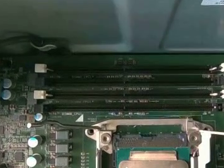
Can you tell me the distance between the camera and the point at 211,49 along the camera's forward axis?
19.3 cm

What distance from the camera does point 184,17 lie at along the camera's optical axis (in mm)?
122

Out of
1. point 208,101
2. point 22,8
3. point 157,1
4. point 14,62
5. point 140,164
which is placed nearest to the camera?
point 157,1

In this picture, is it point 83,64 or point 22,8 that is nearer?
point 22,8

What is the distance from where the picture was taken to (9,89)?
0.212 metres

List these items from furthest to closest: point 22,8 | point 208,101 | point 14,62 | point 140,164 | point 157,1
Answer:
point 14,62, point 208,101, point 140,164, point 22,8, point 157,1

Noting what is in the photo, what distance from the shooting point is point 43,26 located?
0.506ft

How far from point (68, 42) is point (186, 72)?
3.79 inches

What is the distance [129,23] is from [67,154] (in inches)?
4.78

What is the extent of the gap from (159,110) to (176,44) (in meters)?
0.055

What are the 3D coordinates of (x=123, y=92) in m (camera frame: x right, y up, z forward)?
(0.010, -0.007, 0.203)

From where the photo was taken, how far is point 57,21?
14.4 cm

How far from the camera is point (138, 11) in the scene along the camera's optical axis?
0.382ft

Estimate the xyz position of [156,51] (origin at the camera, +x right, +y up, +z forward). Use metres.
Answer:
(0.037, 0.026, 0.202)

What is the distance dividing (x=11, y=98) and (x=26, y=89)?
0.013 m

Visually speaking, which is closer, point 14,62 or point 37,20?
point 37,20

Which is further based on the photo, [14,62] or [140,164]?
[14,62]

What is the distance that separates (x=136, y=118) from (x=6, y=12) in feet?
0.394

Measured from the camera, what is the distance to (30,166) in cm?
20.7

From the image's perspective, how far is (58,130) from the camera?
7.98 inches

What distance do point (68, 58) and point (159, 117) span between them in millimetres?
89

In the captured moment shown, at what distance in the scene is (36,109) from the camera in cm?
19.7

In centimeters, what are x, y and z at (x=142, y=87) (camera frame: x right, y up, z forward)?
(2.5, -0.3, 20.2)
